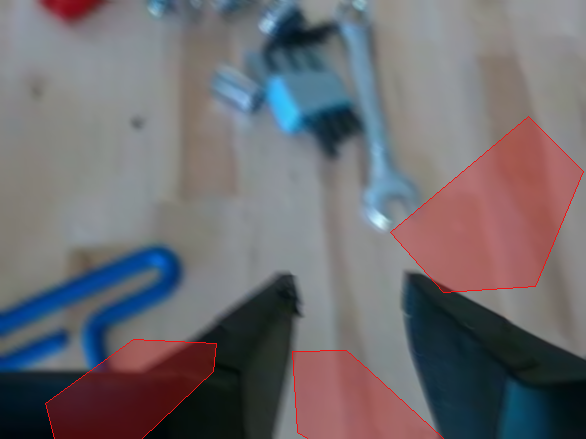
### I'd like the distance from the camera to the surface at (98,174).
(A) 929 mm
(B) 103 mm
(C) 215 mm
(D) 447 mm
(C) 215 mm

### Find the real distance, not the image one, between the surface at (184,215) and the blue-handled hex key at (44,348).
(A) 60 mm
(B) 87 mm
(B) 87 mm

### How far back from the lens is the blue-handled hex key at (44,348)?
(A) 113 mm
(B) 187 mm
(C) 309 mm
(B) 187 mm

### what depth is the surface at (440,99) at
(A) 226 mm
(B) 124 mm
(A) 226 mm

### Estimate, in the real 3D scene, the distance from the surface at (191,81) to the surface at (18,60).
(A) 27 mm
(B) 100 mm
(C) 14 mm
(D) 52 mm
(B) 100 mm

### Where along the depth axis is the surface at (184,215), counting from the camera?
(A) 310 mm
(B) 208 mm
(B) 208 mm

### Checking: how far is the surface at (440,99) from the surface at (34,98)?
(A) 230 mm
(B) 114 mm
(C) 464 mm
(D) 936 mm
(A) 230 mm

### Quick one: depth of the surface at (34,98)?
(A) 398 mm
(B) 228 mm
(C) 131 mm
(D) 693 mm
(B) 228 mm

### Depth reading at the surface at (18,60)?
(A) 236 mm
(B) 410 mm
(A) 236 mm

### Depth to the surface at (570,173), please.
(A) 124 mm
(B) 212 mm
(B) 212 mm

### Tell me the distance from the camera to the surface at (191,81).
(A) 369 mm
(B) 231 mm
(B) 231 mm

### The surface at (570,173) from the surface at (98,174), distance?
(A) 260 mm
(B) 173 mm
(A) 260 mm

